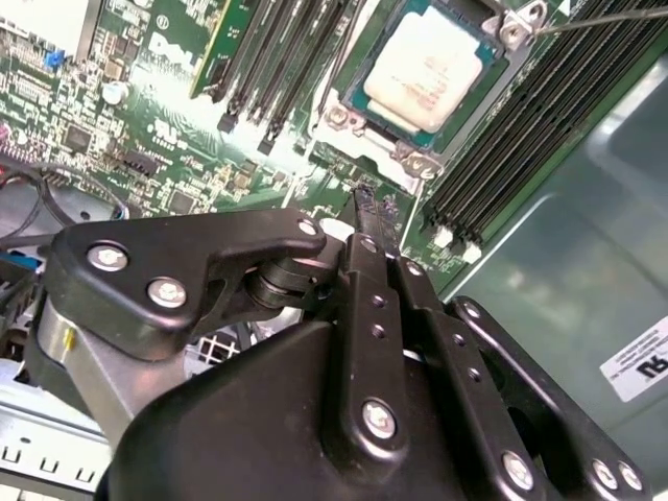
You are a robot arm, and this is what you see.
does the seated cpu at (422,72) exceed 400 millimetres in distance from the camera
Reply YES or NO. NO
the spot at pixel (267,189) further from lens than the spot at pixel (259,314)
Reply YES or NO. YES
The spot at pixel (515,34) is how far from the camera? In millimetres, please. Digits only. 179
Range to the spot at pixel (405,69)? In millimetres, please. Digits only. 184
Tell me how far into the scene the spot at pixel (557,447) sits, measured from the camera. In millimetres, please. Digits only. 88
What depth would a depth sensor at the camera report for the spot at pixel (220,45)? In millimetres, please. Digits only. 164
